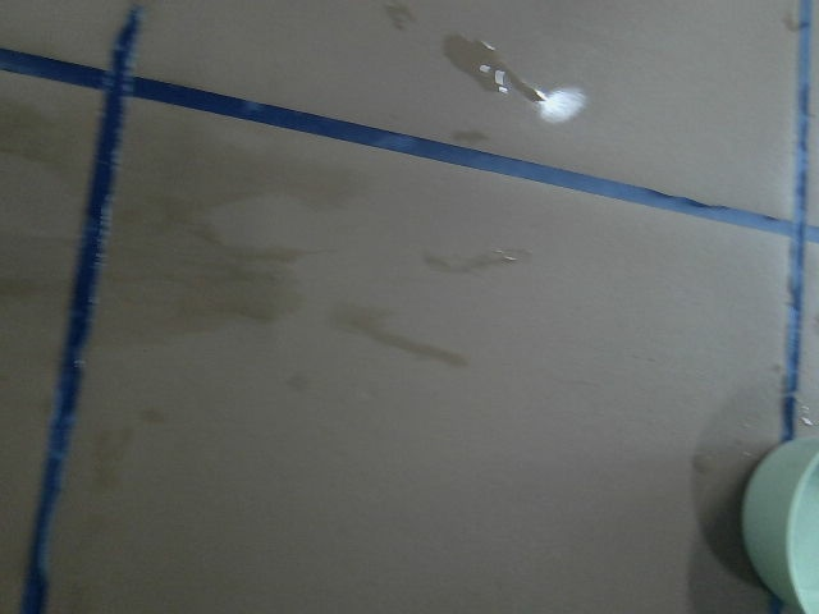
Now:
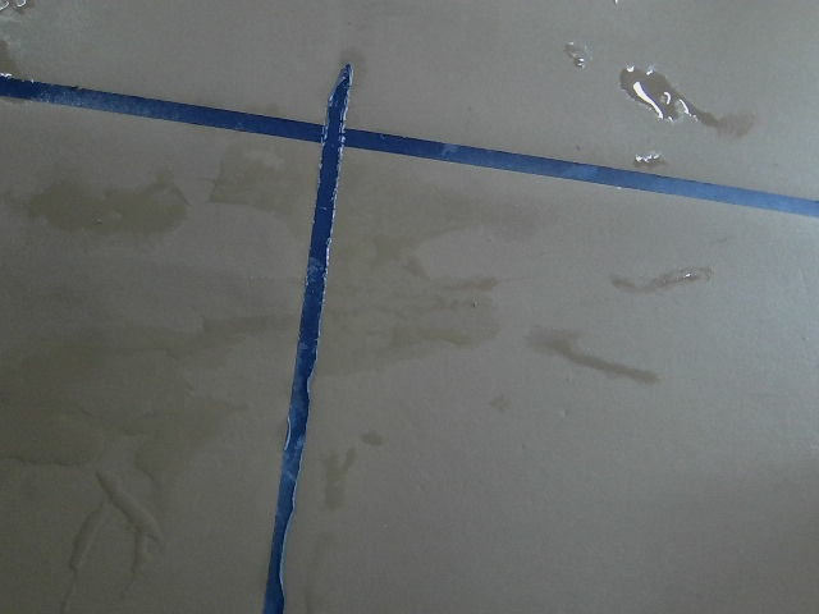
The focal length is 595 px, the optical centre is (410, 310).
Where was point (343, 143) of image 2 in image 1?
[130, 93]
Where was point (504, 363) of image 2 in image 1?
[303, 340]
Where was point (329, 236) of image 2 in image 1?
[109, 193]
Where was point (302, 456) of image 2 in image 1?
[70, 432]
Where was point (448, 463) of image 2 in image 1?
[235, 443]
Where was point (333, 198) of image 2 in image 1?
[114, 153]
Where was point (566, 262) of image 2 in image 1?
[376, 236]
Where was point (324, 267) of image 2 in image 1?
[102, 228]
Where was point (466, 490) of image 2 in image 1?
[253, 471]
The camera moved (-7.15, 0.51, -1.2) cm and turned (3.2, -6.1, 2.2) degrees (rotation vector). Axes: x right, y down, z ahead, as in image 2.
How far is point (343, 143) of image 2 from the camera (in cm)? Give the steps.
In image 1: (130, 93)
Lens distortion: small
Corrected for the turn = (130, 93) rotated by (-3.2, 6.1, -2.2) degrees = (201, 147)
Shift in x = 201 − 343 = -142 px
Pixels from centre = 201 − 410 = -209 px
Depth = (focal length × move right − pixels from centre × move ahead) / shift = (595 × (-7.15) − (-209) × (-1.2)) / (-142) = (-4254.25 − 250.8) / (-142) = -4505.05 / (-142) = 31.7 cm
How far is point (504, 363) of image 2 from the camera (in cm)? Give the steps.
In image 1: (303, 340)
Lens distortion: small
Corrected for the turn = (303, 340) rotated by (-3.2, 6.1, -2.2) degrees = (369, 376)
Shift in x = 369 − 504 = -135 px
Pixels from centre = 369 − 410 = -41 px
Depth = (focal length × move right − pixels from centre × move ahead) / shift = (595 × (-7.15) − (-41) × (-1.2)) / (-135) = (-4254.25 − 49.2) / (-135) = -4303.45 / (-135) = 31.9 cm
